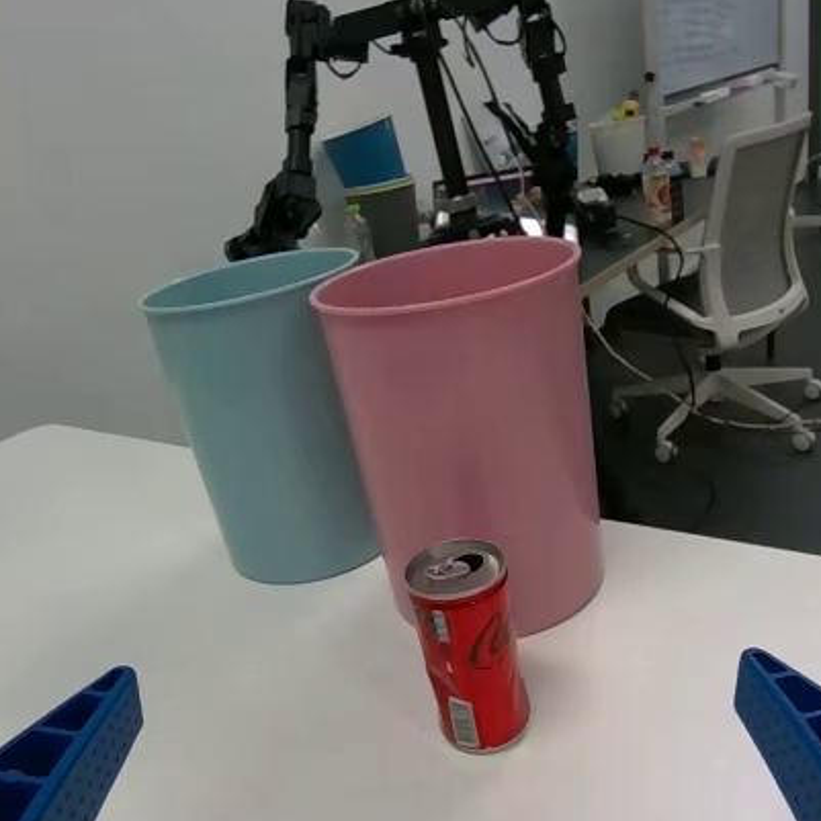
Q: How about the red can, does it exceed 20 millimeters across?
[A] Yes
[B] No
A: [A] Yes
Q: The red can length?
[A] 250 millimeters
[B] 374 millimeters
[C] 111 millimeters
[D] 167 millimeters
A: [C] 111 millimeters
Q: what is distance of the light blue bin at (256, 387) to the camera
[A] 544 millimeters
[B] 273 millimeters
A: [A] 544 millimeters
